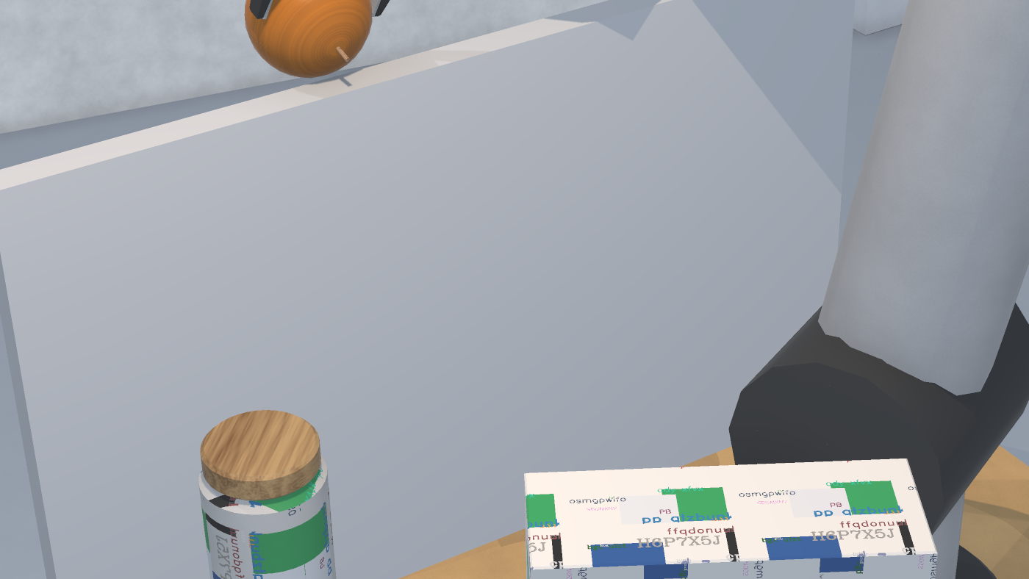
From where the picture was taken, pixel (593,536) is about 846 mm away.
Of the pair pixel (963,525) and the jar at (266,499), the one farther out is pixel (963,525).
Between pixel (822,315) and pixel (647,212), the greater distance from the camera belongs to pixel (647,212).
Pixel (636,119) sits 1238 mm from the camera.
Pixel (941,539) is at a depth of 1045 mm.
